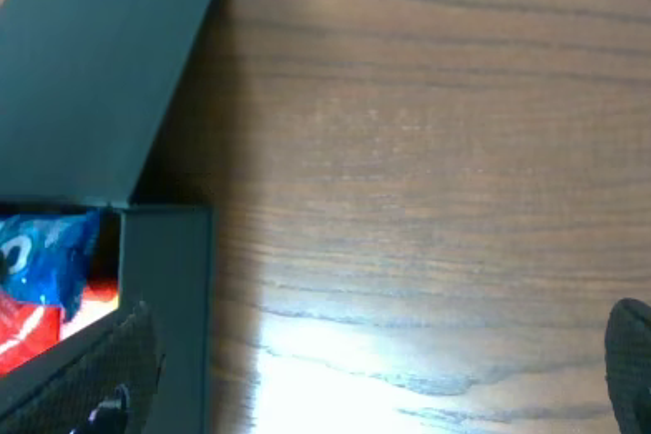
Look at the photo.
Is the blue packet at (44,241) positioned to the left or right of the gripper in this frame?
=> left
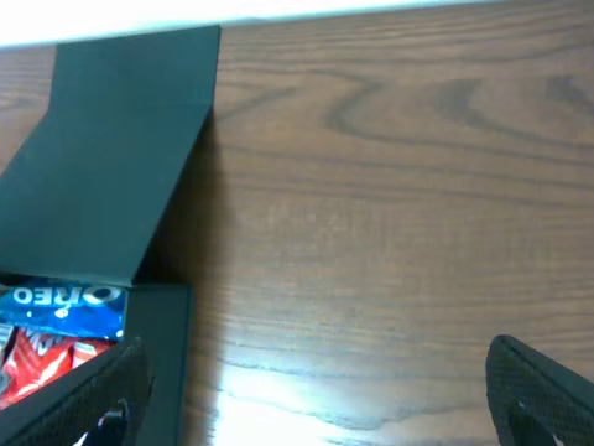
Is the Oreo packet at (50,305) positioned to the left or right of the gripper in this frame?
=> left
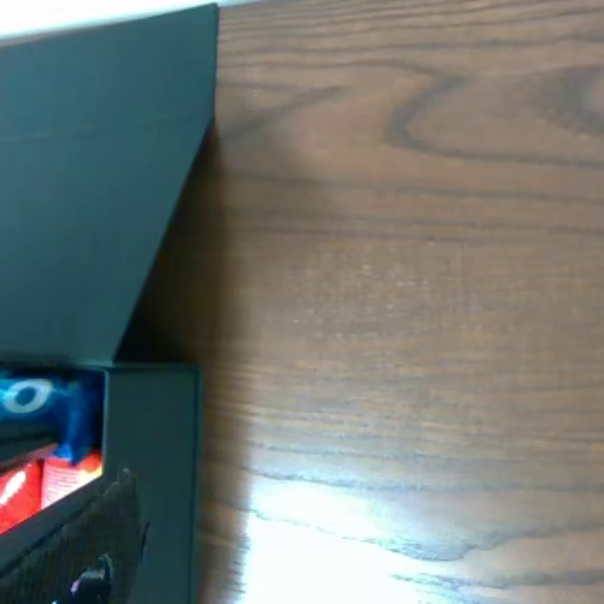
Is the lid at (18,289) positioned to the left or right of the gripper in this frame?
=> left
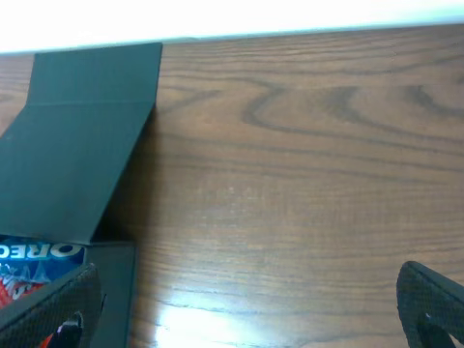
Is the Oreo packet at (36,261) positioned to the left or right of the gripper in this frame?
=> left
